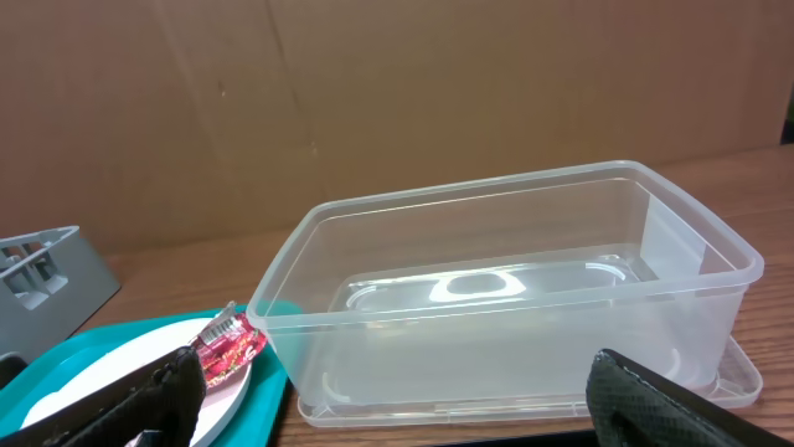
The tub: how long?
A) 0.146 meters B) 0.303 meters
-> B
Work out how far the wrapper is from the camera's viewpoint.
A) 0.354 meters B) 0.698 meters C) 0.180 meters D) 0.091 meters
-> A
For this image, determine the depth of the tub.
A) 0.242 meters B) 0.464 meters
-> A
